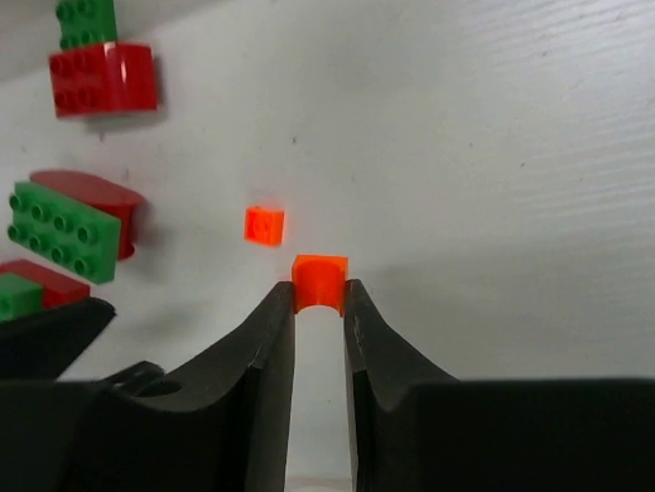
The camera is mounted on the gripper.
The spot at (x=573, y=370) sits 195 millimeters from the camera.
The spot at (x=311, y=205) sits 230 millimeters from the camera.
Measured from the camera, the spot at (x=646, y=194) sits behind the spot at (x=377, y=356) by 83 millimeters.
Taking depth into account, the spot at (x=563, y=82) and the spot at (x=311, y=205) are 115 millimeters apart.
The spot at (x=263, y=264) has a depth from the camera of 249 millimeters.
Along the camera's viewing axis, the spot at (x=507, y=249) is 196 millimeters out.
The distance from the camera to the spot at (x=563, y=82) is 176 millimeters.
